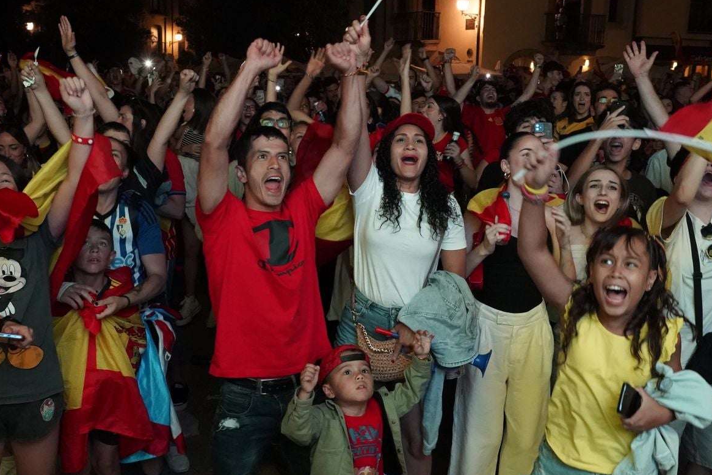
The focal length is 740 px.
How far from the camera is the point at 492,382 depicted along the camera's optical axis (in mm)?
3582

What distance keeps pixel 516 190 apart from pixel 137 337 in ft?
6.64

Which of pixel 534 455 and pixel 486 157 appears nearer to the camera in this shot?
pixel 534 455

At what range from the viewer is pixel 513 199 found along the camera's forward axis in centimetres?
365

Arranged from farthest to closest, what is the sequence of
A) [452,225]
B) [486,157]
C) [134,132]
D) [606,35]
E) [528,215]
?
[606,35]
[486,157]
[134,132]
[452,225]
[528,215]

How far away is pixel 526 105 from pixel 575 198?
4.68ft

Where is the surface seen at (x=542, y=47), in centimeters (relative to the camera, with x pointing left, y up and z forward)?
(-659, 671, 2638)

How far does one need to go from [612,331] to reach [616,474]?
20.0 inches

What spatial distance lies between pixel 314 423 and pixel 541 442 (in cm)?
98

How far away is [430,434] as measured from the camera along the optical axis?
351 cm

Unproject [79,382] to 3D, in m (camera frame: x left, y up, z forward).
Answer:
(1.30, -0.68, 3.48)

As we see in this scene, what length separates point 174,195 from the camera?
5.33 m

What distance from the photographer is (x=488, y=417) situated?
143 inches

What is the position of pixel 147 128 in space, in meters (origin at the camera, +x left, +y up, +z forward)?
(1.68, 0.88, 5.99)

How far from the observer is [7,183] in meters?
3.13

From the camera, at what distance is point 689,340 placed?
11.4 ft

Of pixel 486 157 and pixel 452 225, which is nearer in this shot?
pixel 452 225

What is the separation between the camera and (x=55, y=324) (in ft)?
11.6

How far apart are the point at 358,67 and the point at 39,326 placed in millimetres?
1733

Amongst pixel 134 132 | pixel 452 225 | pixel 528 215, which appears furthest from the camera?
pixel 134 132

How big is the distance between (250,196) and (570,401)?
5.09 feet

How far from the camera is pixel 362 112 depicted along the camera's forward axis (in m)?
3.26

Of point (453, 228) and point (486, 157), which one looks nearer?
point (453, 228)
